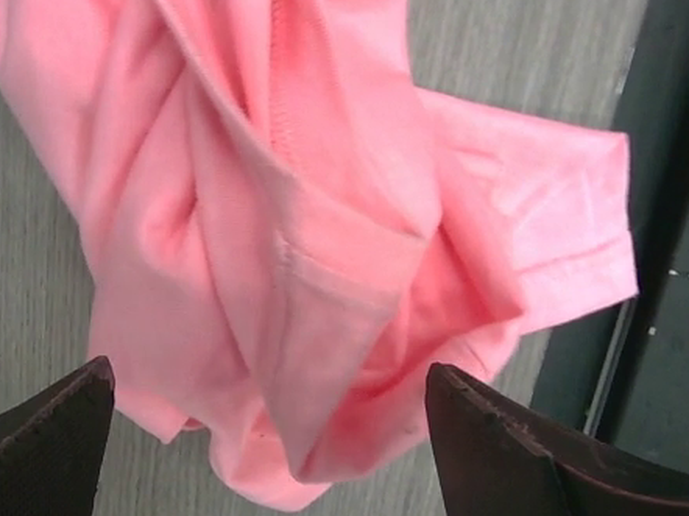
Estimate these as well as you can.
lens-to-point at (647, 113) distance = 218 mm
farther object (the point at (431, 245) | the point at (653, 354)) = The point at (653, 354)
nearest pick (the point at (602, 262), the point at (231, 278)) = The point at (231, 278)
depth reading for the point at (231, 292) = 151 mm
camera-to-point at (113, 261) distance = 158 mm
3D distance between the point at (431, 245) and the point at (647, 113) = 95 mm
